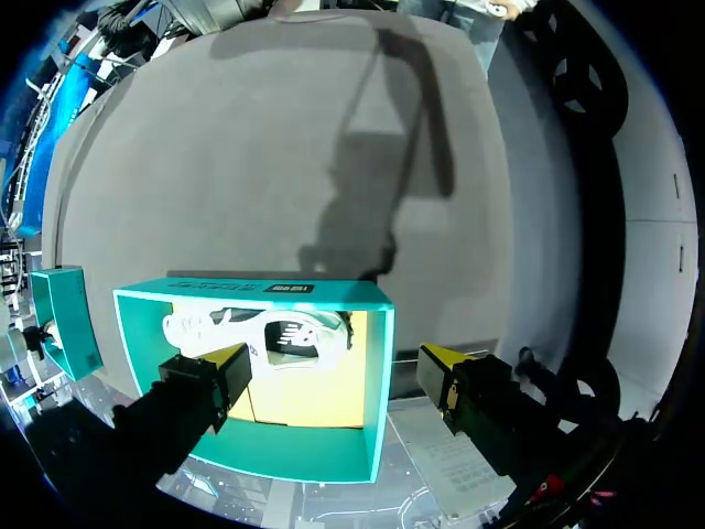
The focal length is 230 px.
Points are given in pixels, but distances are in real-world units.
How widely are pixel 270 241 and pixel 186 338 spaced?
196 millimetres

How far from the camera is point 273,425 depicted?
35.6 centimetres

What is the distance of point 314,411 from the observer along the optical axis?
361 millimetres

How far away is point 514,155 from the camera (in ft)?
1.107

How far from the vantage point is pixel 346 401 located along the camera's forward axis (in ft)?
1.187

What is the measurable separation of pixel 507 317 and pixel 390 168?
35.4 centimetres

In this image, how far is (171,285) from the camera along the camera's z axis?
25.3 cm

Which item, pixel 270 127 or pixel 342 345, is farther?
pixel 270 127

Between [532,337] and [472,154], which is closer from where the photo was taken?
[472,154]

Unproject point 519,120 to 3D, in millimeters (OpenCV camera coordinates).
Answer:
(383, -314, 329)

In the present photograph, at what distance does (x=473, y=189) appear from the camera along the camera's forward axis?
0.342m

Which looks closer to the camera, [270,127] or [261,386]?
[270,127]

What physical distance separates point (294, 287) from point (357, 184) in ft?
0.577

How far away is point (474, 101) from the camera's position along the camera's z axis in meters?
0.324

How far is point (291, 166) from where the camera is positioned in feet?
1.086

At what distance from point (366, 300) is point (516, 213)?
1.163ft

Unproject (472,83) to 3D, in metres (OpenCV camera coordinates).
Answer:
(0.263, -0.374, 0.319)

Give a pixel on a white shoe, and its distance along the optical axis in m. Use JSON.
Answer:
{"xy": [281, 332], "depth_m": 0.302}
